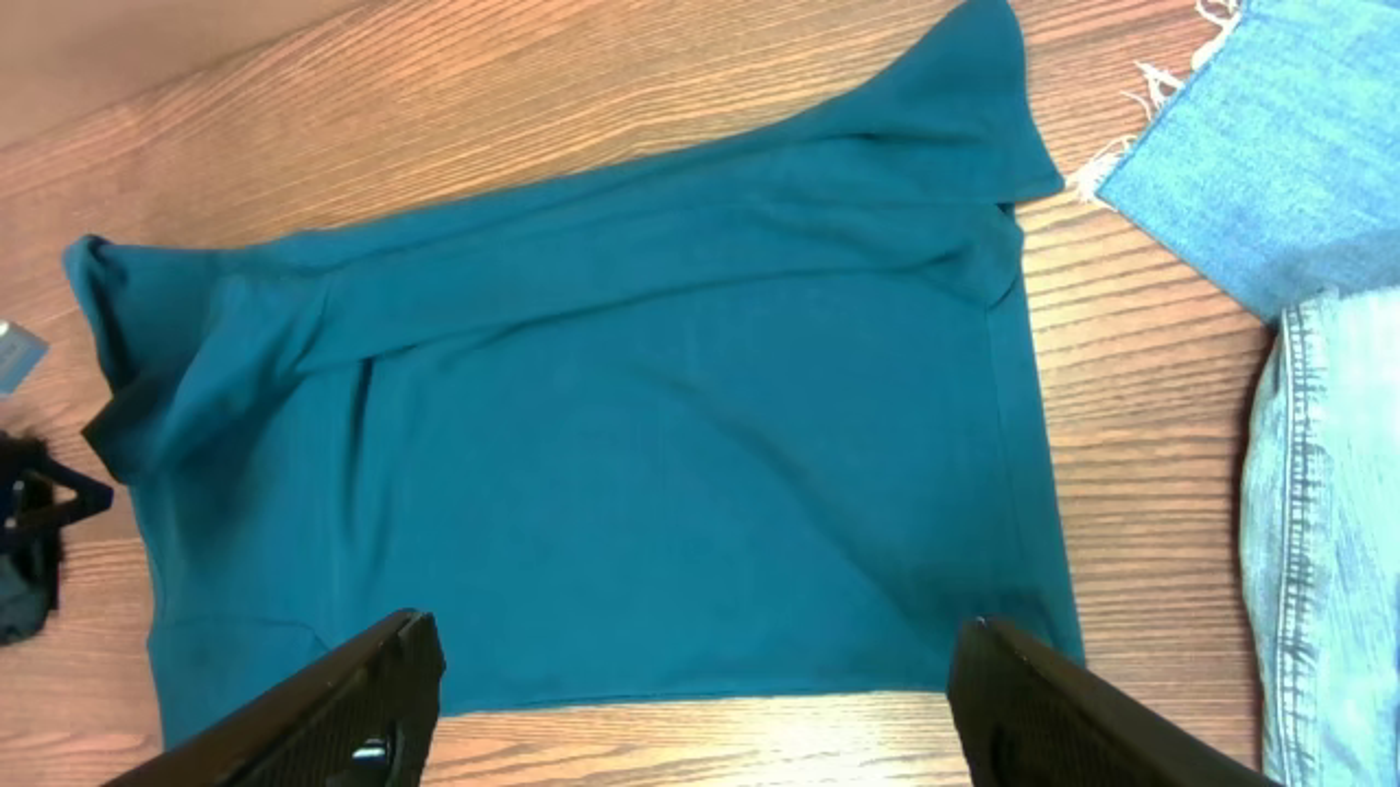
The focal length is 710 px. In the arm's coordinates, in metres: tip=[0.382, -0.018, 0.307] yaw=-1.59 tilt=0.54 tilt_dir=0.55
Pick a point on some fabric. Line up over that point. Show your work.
Fabric: pixel (1256, 178)
Where the gripper would land: (871, 465)
Gap right in the image ≈ 0.180 m
Gap up in the image ≈ 0.143 m
Image right, in the arm's axes = (cos(yaw), sin(yaw)) = (cos(-1.59), sin(-1.59)) = (-0.019, -1.000)
Image up, in the arm's axes = (-sin(yaw), cos(yaw)) = (1.000, -0.019)
Move = gap right × image right + gap up × image up = 0.180 × (-0.019, -1.000) + 0.143 × (1.000, -0.019) = (0.140, -0.183) m
Target = tip + move = (0.382, -0.018) + (0.140, -0.183) = (0.522, -0.201) m
Length of the move = √(0.140² + (-0.183)²) = 0.230 m
Lined up to begin with (within 0.02 m)? 0.230 ≥ 0.02, so no
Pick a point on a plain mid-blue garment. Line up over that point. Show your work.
Plain mid-blue garment: pixel (609, 412)
Where the gripper would land: (871, 465)
Gap right in the image ≈ -0.163 m
Gap up in the image ≈ 0.029 m
Image right, in the arm's axes = (cos(yaw), sin(yaw)) = (cos(-1.59), sin(-1.59)) = (-0.019, -1.000)
Image up, in the arm's axes = (-sin(yaw), cos(yaw)) = (1.000, -0.019)
Move = gap right × image right + gap up × image up = -0.163 × (-0.019, -1.000) + 0.029 × (1.000, -0.019) = (0.032, 0.162) m
Target = tip + move = (0.382, -0.018) + (0.032, 0.162) = (0.414, 0.144) m
Length of the move = √(0.032² + 0.162²) = 0.165 m
Lined up to begin with (within 0.02 m)? 0.165 ≥ 0.02, so no
